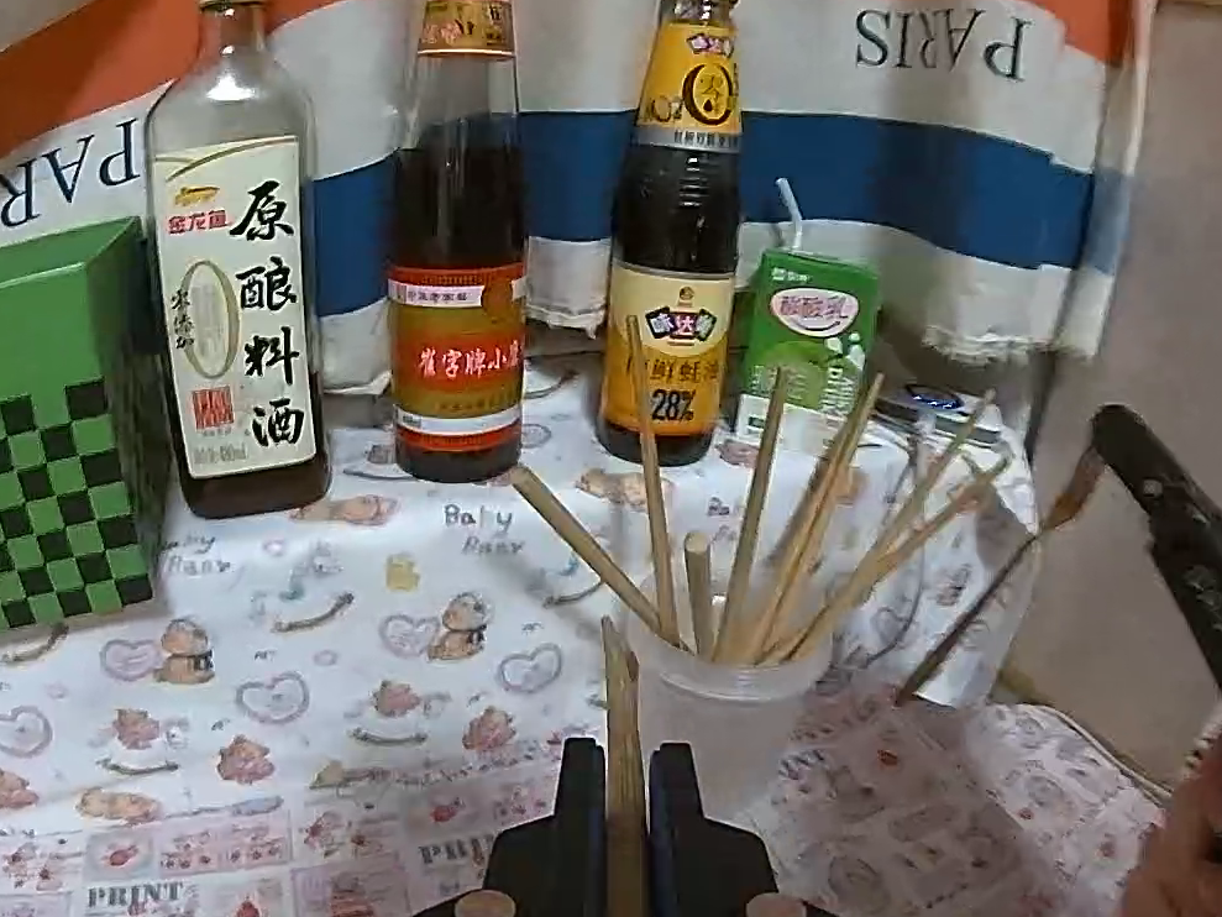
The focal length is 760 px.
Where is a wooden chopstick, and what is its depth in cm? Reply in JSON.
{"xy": [636, 357], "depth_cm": 35.2}
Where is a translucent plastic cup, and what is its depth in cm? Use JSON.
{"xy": [733, 714], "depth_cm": 33.1}
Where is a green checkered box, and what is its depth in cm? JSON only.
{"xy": [33, 368], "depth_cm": 19.1}
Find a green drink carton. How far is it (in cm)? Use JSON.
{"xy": [816, 308], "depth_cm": 37.3}
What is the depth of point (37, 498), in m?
0.213
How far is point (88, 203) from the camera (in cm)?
27.1
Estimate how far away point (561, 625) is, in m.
0.386
